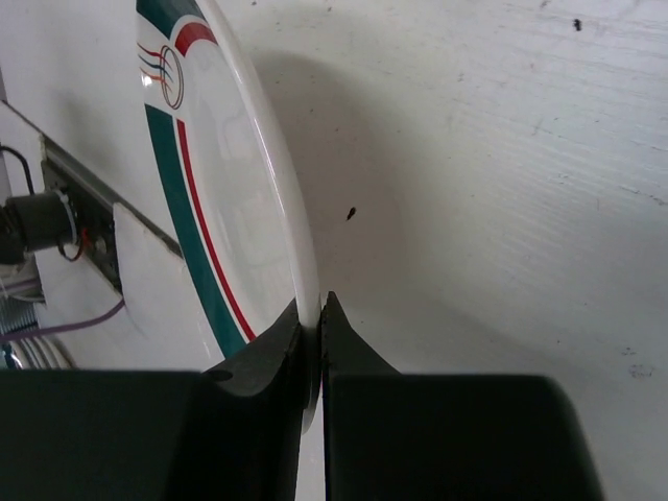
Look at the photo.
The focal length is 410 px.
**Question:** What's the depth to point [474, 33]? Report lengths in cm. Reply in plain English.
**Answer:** Close to 14.5 cm.

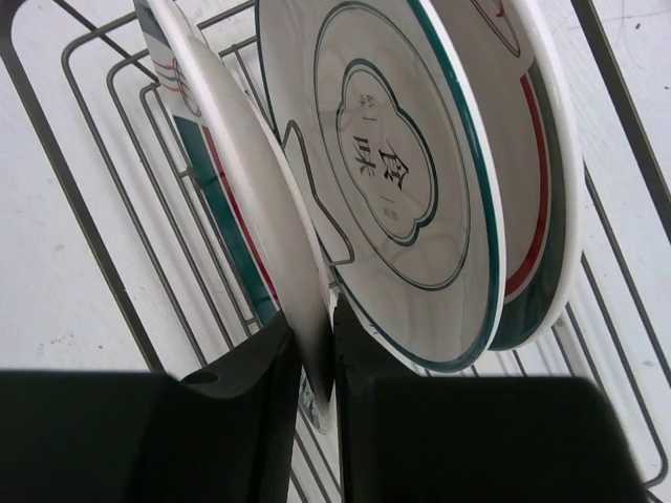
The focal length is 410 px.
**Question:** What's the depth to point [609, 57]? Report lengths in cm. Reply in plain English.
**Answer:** Close to 28.9 cm.

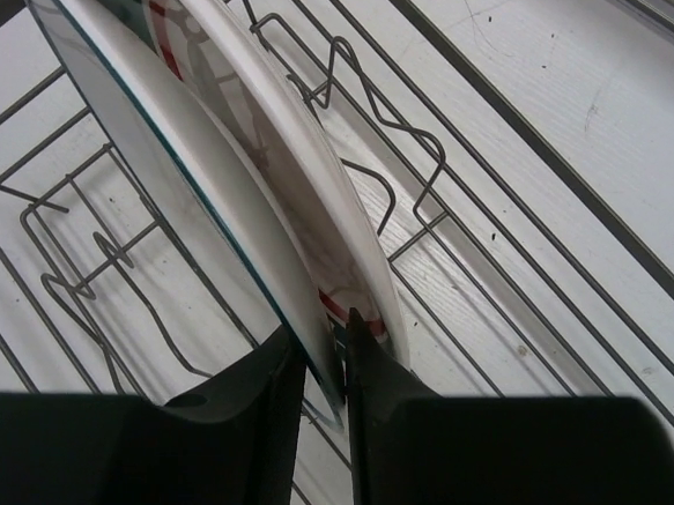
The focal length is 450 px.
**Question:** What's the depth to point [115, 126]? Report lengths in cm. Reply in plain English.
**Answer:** Close to 20.3 cm.

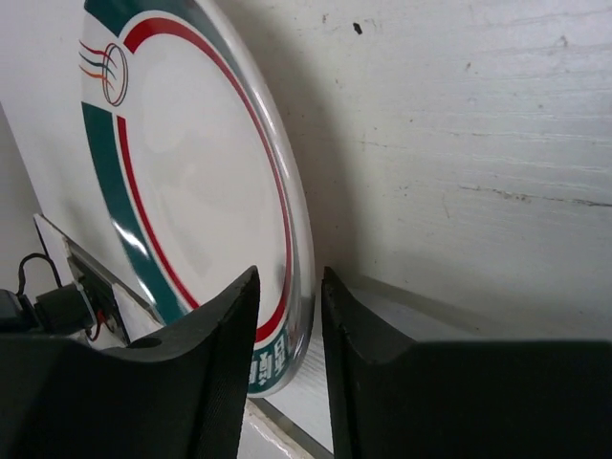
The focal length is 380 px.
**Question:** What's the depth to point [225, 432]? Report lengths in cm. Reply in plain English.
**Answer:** Close to 9.2 cm.

